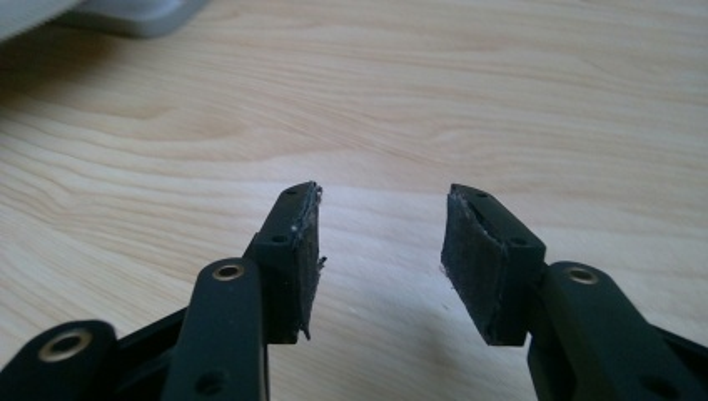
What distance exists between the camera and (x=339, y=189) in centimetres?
16.2

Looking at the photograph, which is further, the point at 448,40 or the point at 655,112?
the point at 448,40

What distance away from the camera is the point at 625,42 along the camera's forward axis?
19.9cm

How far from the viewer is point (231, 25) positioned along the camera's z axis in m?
0.248

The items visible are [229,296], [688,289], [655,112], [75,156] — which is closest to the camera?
[229,296]

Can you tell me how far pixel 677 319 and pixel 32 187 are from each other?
0.279 m

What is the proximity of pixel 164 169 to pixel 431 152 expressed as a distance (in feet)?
0.429

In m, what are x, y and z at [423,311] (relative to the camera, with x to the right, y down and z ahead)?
(0.025, 0.040, 0.129)

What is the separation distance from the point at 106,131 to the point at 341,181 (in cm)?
14.0

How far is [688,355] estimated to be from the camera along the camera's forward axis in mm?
60

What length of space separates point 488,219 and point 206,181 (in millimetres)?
135

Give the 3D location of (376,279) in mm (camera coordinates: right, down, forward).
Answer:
(9, 30, 137)

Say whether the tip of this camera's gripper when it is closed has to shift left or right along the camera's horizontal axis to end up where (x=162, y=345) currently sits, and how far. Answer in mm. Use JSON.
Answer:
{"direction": "left", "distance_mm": 43}

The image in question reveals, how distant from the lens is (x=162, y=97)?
0.695 feet

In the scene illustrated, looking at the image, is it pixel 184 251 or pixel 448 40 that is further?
pixel 448 40

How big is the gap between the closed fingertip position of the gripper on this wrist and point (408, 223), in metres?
0.039

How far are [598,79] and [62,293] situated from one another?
0.875ft

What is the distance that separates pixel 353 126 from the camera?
0.183 metres

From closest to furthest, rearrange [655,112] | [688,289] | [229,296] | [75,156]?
[229,296]
[688,289]
[655,112]
[75,156]

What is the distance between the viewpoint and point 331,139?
179 millimetres

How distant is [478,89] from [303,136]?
0.094m

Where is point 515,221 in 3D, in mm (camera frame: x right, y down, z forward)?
(37, 5, 82)

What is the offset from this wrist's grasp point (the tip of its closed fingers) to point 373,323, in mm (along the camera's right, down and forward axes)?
(-2, 37, 16)

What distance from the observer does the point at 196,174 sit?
175 mm

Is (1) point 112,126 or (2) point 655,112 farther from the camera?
(1) point 112,126

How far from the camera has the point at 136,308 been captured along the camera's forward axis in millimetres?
140

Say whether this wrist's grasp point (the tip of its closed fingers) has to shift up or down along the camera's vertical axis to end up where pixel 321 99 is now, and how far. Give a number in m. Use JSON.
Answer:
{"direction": "up", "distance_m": 0.061}
